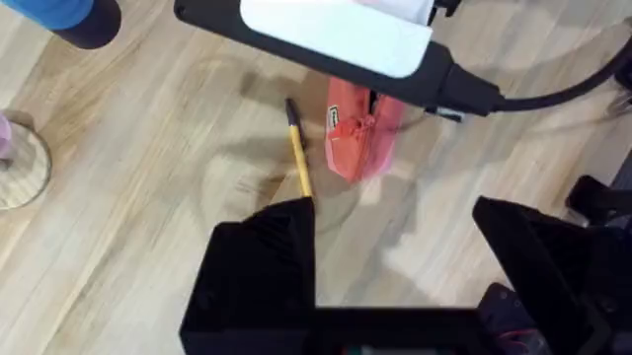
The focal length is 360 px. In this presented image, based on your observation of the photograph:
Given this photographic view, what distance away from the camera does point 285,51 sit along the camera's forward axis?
0.165 metres

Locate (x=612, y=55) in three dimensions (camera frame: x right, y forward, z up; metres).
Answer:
(0.379, 0.455, 0.159)

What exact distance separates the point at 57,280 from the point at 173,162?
7.63 inches

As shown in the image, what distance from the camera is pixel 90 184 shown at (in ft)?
1.395

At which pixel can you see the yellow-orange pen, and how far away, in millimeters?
[298, 158], 428 millimeters

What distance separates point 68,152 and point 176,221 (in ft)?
0.490

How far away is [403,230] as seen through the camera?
0.444 metres

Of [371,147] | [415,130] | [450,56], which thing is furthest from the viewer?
[415,130]

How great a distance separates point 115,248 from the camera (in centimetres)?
42.6

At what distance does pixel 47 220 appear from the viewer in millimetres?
423

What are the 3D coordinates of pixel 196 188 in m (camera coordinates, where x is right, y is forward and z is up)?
(-0.140, 0.431, -0.009)

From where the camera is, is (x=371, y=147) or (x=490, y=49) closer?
(x=371, y=147)

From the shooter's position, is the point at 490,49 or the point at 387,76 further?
the point at 490,49

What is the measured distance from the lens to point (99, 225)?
426mm

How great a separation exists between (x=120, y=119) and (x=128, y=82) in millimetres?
46

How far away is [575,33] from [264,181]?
0.433m

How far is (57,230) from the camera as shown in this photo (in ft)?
1.389

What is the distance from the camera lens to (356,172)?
38.7 cm
